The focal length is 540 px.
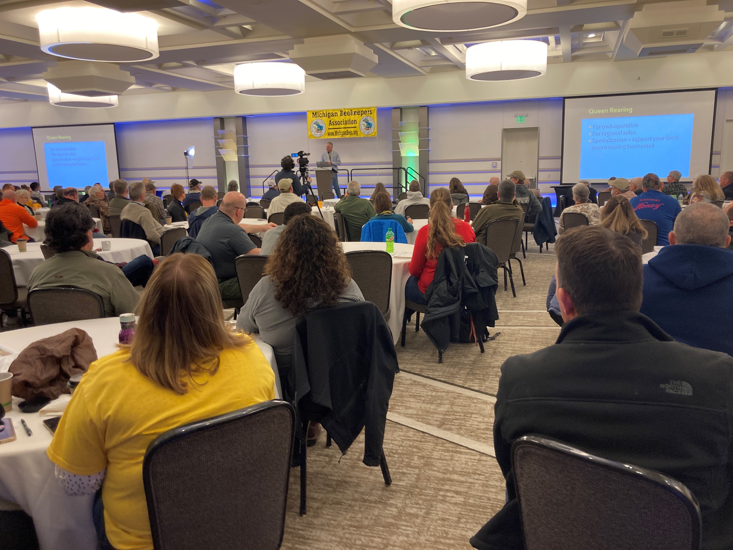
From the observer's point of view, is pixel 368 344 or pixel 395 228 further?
pixel 395 228

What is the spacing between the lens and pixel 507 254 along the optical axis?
5965 millimetres

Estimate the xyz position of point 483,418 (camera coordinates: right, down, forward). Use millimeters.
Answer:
(710, 871, 3262)

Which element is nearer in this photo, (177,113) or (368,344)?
(368,344)

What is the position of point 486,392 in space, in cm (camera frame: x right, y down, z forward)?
(81, 79, 362)

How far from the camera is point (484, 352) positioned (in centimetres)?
439

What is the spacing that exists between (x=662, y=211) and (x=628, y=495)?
16.9 ft

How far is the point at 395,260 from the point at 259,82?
6.48 meters

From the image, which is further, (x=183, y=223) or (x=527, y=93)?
(x=527, y=93)

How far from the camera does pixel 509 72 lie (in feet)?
28.9

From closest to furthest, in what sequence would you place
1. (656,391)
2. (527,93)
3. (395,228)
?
(656,391) → (395,228) → (527,93)

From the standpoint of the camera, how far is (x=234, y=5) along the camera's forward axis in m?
6.98

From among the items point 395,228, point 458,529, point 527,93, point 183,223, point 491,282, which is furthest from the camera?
point 527,93

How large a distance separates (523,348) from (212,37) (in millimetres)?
7793

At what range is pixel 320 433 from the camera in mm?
3158

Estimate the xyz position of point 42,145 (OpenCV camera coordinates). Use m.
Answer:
(-10.31, -4.13, 17.06)

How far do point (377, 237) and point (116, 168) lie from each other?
14024 mm

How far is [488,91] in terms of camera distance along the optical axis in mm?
13031

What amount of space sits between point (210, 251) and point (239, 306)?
0.51 m

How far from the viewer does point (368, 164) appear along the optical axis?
14.9 metres

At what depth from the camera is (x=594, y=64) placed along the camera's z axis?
39.9 feet

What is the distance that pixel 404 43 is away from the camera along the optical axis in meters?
10.5

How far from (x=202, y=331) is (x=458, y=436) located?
2039 mm
